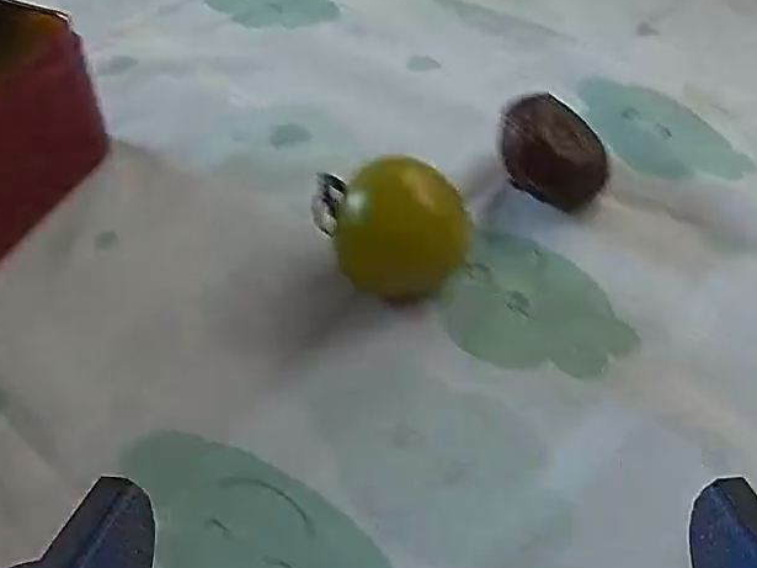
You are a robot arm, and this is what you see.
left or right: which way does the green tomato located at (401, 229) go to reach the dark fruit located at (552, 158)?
Right.
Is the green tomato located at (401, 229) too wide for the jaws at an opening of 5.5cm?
No.
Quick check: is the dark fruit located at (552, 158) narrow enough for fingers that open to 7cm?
Yes.
